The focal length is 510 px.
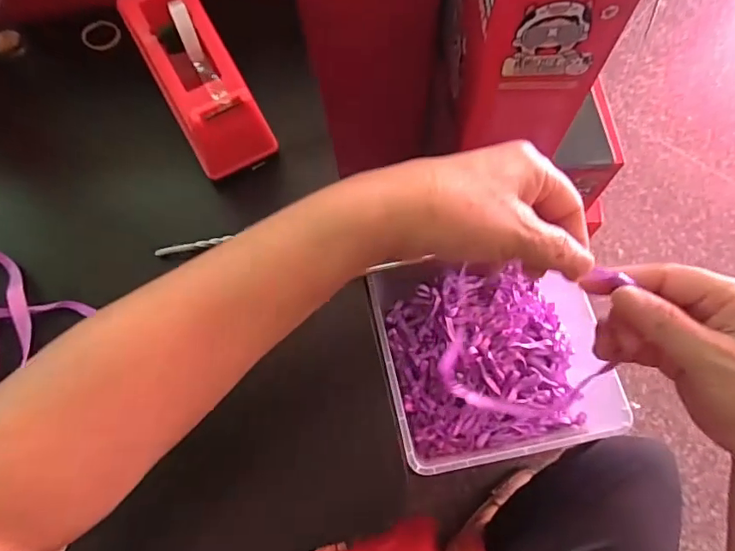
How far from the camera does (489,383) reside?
74.3 centimetres

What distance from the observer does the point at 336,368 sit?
53.1 centimetres

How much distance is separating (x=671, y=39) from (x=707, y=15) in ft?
0.601

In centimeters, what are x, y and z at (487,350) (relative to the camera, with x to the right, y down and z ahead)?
(17.2, 10.7, 73.1)

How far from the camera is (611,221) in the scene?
1.291 m

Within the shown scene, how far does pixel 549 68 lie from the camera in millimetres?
436

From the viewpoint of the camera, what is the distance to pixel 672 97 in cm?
147.1

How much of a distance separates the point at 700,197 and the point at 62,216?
141.1cm

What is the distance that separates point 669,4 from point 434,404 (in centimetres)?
162.0

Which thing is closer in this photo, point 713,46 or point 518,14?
point 518,14

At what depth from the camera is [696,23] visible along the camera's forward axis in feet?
5.294

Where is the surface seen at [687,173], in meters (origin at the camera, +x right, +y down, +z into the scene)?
(0.838, -0.268, 1.337)

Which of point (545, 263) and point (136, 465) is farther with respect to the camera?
point (545, 263)

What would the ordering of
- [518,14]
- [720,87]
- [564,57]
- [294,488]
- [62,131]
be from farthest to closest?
[720,87] → [62,131] → [294,488] → [564,57] → [518,14]

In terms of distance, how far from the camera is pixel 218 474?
1.534 ft

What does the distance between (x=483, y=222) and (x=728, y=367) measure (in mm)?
140

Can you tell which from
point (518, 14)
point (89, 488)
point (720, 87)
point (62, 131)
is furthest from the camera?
point (720, 87)

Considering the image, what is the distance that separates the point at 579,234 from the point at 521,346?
50.3cm

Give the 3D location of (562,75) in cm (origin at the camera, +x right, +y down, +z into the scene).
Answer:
(17.1, -17.5, 44.7)

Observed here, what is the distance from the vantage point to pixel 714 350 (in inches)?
9.82

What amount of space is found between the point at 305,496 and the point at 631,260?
106.6 cm

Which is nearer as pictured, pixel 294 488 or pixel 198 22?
pixel 198 22

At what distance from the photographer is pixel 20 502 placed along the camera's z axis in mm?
192
